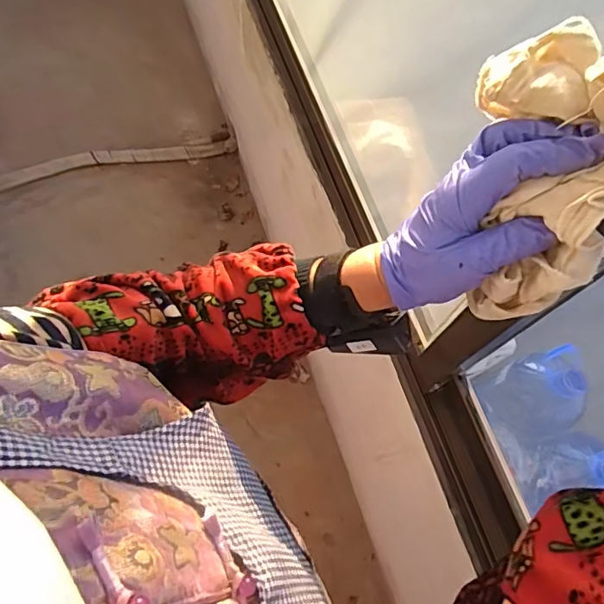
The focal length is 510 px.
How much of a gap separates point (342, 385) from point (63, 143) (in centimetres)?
153.8

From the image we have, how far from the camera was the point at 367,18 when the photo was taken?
2.015ft

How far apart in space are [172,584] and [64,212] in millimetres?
1652

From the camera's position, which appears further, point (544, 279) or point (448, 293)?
point (448, 293)

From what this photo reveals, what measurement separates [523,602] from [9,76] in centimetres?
222.6

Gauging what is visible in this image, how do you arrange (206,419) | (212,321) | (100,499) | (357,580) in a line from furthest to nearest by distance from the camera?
(357,580)
(212,321)
(206,419)
(100,499)

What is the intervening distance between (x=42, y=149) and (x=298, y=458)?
5.184ft

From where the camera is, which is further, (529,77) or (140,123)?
(140,123)

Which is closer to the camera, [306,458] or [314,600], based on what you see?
[314,600]

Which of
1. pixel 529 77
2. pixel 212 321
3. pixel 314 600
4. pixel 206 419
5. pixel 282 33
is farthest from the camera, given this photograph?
pixel 282 33

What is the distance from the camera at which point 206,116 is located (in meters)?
2.206

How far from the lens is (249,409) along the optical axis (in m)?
1.421

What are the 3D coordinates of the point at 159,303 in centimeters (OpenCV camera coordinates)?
(-11.2, 0.1, 40.9)

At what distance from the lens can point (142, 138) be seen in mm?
2134

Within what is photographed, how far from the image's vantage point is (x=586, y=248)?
29.0cm

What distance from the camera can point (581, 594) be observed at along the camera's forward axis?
0.876ft

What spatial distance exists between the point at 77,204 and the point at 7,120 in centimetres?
56.3

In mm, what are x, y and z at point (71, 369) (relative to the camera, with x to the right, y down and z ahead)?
(-135, 40, 305)

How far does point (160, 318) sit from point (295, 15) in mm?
717

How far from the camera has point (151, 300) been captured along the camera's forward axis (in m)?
0.407

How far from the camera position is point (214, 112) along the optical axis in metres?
2.226

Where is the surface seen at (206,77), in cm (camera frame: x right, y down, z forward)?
(-40.1, -95.2, 217.9)

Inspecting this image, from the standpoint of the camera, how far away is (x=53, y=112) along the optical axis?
6.630ft
